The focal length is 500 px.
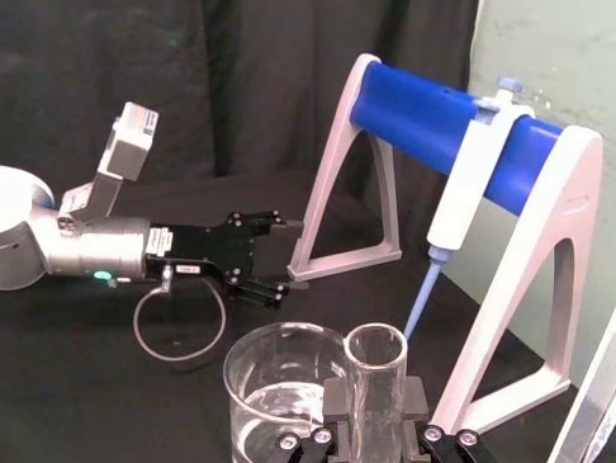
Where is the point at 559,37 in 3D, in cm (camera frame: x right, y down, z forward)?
(39.8, -30.7, 76.3)

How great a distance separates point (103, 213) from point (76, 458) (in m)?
0.198

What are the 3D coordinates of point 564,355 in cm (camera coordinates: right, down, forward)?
(24.2, 11.7, 45.6)

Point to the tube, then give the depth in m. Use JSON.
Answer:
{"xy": [374, 407], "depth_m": 0.134}

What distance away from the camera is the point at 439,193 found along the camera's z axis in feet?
3.445

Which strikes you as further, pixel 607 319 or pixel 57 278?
pixel 607 319

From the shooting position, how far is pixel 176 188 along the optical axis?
2.843 ft

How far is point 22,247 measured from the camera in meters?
0.430

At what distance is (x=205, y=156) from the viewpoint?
90.1cm

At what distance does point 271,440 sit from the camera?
1.025 ft

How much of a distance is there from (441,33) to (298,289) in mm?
571

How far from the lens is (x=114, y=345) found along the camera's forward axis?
1.705 ft

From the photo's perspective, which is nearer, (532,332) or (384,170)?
(384,170)

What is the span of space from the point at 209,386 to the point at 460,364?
0.233 m

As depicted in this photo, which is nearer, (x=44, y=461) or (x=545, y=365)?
(x=44, y=461)

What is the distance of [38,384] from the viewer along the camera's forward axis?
0.470 m

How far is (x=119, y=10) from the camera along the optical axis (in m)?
0.740

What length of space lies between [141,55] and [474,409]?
26.85 inches
